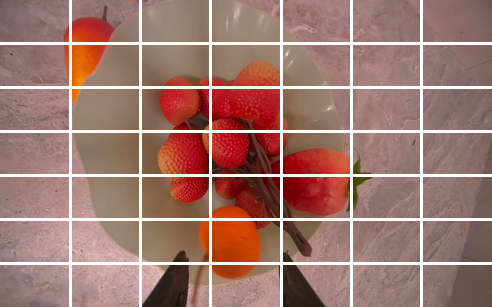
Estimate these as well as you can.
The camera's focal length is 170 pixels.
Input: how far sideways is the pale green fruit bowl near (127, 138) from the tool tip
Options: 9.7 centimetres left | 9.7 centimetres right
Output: 9.7 centimetres left
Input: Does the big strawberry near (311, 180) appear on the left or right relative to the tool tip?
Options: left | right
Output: right
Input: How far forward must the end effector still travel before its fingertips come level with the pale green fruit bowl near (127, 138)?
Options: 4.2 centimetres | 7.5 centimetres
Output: 7.5 centimetres
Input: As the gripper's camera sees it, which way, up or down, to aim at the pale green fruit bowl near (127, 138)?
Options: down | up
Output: up
